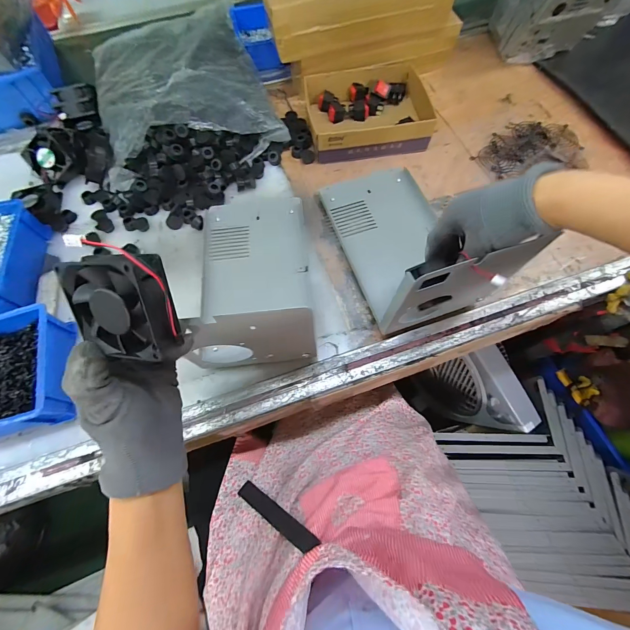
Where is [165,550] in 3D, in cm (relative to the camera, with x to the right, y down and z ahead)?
(-12.6, 19.8, 26.0)

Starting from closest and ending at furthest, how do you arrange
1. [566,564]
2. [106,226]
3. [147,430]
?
[147,430], [106,226], [566,564]

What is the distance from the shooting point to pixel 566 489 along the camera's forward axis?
62.4 cm

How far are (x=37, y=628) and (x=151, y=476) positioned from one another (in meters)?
0.908

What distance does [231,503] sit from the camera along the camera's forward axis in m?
0.460

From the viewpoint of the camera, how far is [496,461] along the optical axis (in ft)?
2.184

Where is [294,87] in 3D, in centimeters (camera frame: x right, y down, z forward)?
(-4.1, -46.8, 63.6)

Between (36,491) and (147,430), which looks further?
(36,491)

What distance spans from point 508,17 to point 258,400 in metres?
0.846

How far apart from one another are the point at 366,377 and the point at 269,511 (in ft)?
0.768

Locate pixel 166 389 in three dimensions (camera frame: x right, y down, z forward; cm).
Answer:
(-13.2, 6.6, 27.3)

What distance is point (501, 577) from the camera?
0.360 meters

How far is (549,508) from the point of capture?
2.040 ft

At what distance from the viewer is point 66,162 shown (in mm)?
520

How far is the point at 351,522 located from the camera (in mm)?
400

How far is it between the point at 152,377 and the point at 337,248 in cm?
32.6

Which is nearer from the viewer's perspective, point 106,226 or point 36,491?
point 36,491

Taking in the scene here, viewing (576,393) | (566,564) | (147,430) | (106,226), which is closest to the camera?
(147,430)

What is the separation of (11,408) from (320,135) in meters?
0.570

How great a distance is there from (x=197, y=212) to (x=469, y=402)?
746 mm

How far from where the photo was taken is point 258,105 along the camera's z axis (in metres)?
0.525

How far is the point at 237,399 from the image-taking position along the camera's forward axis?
403 mm
